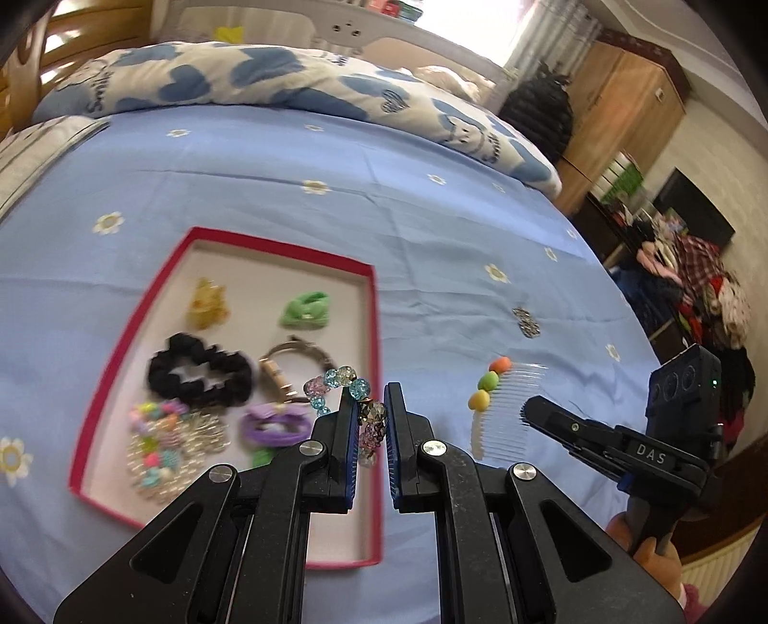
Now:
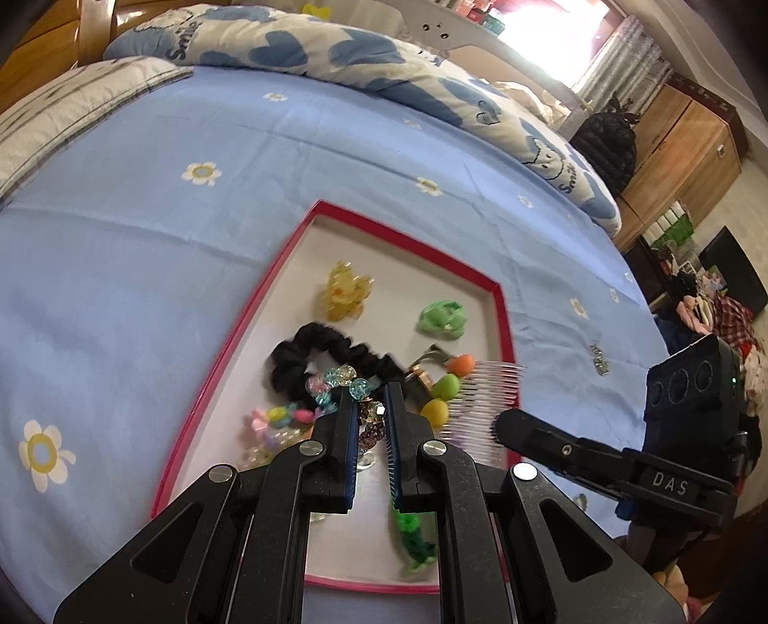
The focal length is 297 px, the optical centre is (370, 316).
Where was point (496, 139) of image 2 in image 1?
[406, 124]
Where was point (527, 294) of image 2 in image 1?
[421, 270]
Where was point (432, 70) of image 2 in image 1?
[335, 70]
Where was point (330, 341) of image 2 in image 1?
[186, 346]
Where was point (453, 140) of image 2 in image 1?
[359, 135]
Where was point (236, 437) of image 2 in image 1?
[126, 430]
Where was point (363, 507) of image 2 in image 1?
hidden
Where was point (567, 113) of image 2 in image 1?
[491, 86]
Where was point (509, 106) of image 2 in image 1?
[420, 90]
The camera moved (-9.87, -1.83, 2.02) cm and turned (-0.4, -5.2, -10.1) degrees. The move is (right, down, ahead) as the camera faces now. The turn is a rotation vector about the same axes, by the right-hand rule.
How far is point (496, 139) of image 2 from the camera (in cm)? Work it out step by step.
In image 1: (406, 124)
Lens distortion: too large to triangulate
Depth ≈ 69.3 cm
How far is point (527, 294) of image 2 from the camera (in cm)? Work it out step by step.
In image 1: (421, 270)
Lens distortion: too large to triangulate
Depth ≈ 36.0 cm
